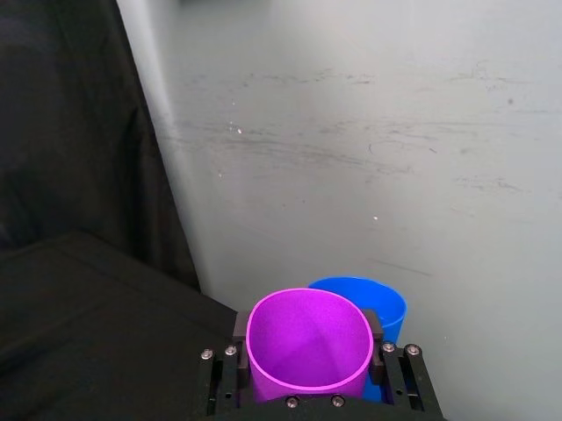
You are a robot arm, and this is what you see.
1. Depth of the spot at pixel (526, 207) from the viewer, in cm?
Roughly 48.0 cm from the viewpoint.
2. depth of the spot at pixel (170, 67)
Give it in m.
It's about 0.822 m away.
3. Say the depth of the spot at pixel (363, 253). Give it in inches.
Roughly 26.8 in.
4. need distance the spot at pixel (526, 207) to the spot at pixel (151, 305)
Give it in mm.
I'd say 556 mm.
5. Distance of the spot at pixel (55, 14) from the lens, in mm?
Estimated at 717 mm.
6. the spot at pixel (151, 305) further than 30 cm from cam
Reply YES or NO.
YES
